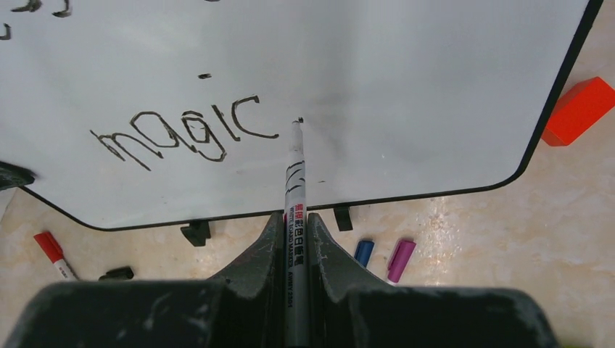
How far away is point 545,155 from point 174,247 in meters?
0.375

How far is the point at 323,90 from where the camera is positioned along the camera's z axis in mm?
184

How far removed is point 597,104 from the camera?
9.27 inches

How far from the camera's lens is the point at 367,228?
0.303 meters

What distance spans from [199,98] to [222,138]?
3.4 centimetres

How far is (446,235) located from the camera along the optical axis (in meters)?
0.289

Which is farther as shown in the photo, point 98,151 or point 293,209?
point 98,151

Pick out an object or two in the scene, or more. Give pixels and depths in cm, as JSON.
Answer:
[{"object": "black marker", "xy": [294, 170], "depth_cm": 15.2}]

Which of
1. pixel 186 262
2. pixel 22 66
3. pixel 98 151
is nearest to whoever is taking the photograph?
pixel 22 66

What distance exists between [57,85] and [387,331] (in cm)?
23.8

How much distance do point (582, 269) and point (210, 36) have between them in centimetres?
34.4

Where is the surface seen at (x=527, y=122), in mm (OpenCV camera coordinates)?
(138, -34, 195)

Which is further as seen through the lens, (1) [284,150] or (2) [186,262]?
(2) [186,262]

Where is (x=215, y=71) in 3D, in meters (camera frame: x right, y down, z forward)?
(-0.053, -0.059, 0.178)

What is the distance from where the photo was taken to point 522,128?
7.86 inches

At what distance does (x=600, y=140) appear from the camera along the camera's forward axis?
0.258m

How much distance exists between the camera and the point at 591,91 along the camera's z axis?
0.773 ft

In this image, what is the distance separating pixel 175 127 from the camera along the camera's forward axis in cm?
21.3
